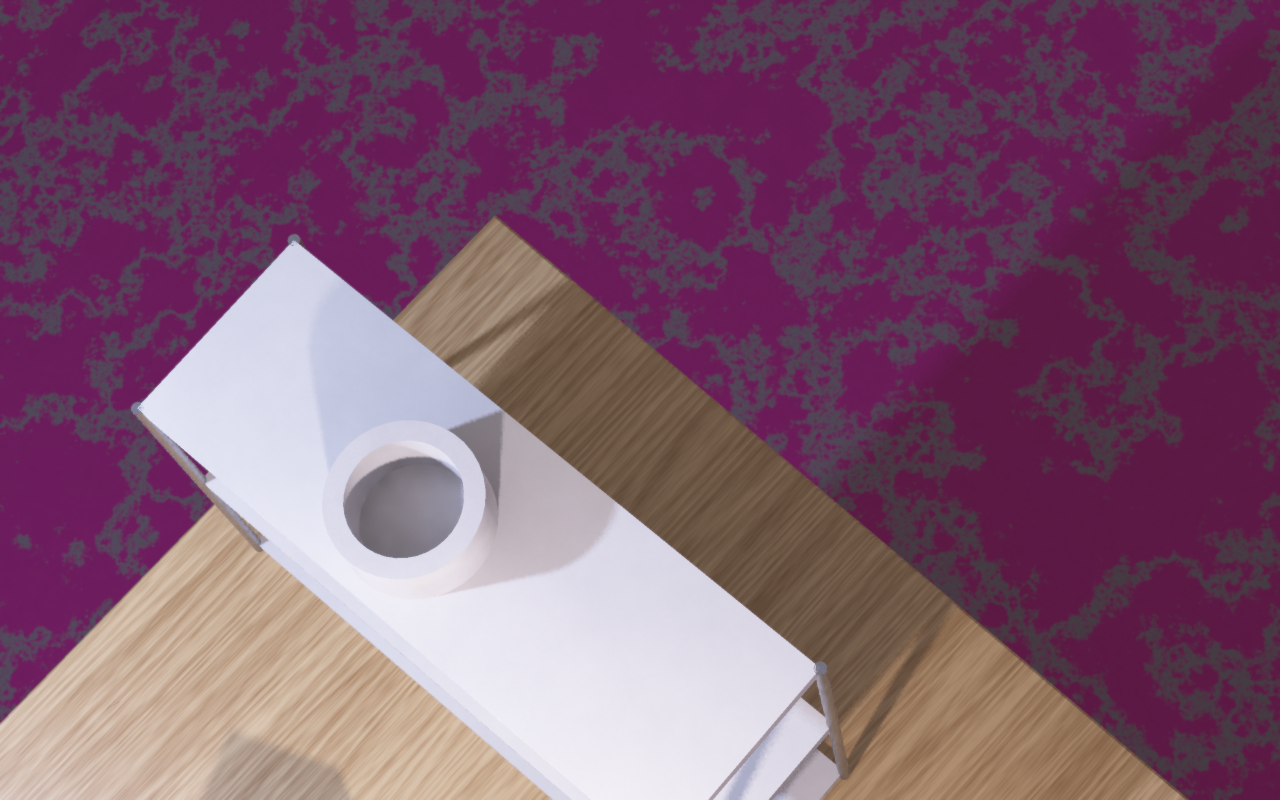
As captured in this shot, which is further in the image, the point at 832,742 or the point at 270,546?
the point at 270,546

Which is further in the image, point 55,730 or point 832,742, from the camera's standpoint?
point 55,730

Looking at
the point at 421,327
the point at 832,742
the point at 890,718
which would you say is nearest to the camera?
the point at 832,742

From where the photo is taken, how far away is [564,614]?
173.0cm

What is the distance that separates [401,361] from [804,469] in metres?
1.321

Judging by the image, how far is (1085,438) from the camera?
119.90 inches

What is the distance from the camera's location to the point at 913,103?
3.199 metres

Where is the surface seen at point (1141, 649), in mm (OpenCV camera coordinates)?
(534, 266, 2963)

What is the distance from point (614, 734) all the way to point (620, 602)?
0.273 ft

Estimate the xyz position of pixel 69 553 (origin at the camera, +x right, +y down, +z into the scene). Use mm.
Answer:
(-644, 173, 3137)

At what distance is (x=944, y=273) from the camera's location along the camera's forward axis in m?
3.127

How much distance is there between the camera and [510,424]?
69.87 inches

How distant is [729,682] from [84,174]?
179.5 cm

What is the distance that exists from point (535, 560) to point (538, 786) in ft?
1.079

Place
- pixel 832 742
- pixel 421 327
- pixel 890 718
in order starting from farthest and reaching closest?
1. pixel 421 327
2. pixel 890 718
3. pixel 832 742

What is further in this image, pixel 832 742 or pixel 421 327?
pixel 421 327

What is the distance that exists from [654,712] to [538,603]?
0.102 m

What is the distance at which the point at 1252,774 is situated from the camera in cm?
290.6

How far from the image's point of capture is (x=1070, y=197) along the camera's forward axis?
3139 millimetres

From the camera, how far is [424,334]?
7.079 feet

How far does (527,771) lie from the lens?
6.637 feet

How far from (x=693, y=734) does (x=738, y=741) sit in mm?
28

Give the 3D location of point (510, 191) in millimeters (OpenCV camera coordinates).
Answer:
(-150, -242, 3221)
